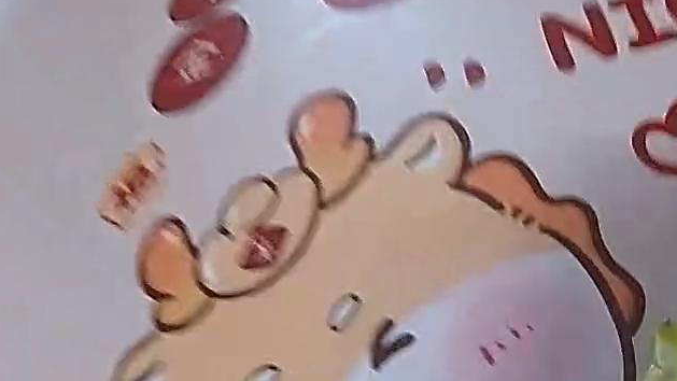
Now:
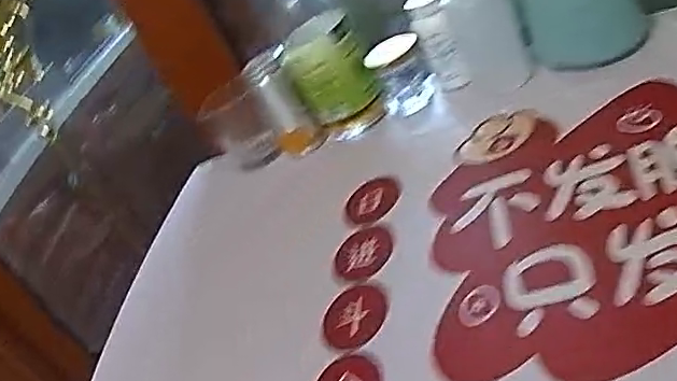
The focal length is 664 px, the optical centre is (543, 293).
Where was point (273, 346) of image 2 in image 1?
[104, 53]
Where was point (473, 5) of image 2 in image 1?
out of view
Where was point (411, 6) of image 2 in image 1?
out of view
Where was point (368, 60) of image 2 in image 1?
out of view
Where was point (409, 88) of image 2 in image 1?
out of view
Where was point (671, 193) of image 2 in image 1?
out of view
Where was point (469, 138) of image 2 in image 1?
out of view
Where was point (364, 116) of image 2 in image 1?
out of view
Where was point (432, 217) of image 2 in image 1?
out of view
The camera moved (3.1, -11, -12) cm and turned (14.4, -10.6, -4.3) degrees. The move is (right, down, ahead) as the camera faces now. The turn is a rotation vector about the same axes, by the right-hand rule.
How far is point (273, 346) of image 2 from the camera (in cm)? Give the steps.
In image 1: (104, 53)
Lens distortion: too large to triangulate
Depth by eye ~ 47.6 cm
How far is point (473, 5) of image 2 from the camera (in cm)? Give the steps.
In image 1: out of view, so can't triangulate
Depth by eye ~ 56.7 cm
